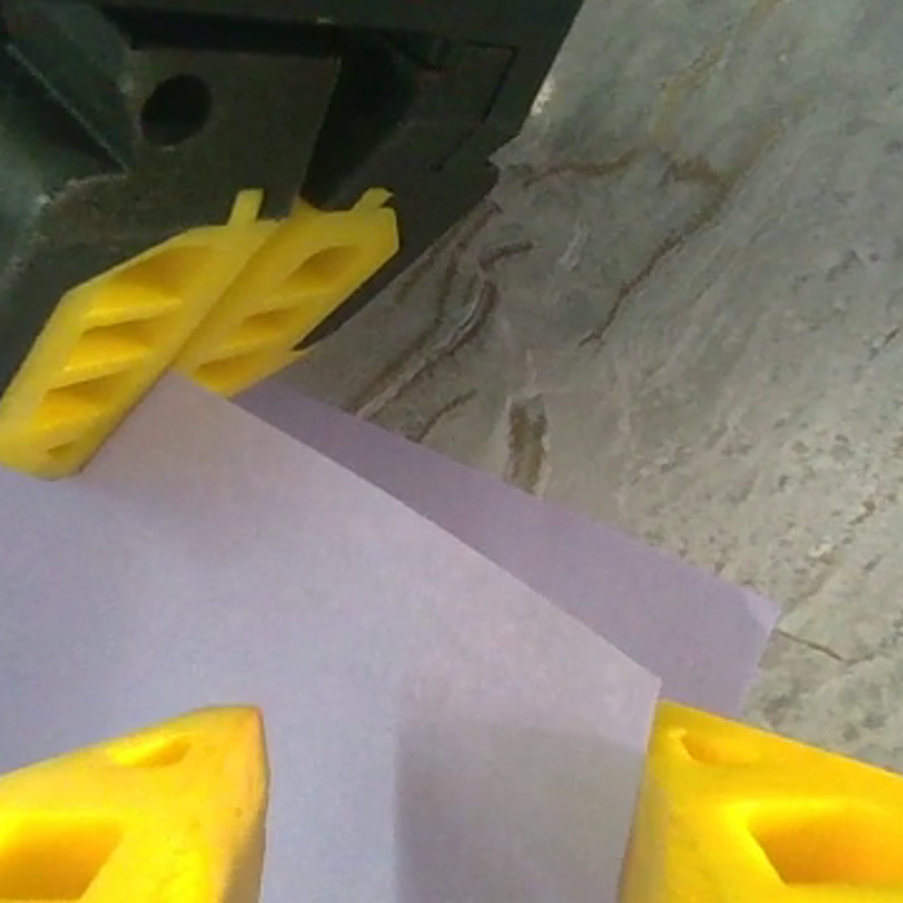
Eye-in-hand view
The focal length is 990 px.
Taken left-right from the claw, the paper at <199, 535> is located 2.8 cm to the left.
To be level with the paper at <199, 535>, the gripper must still advance 3.1 cm.
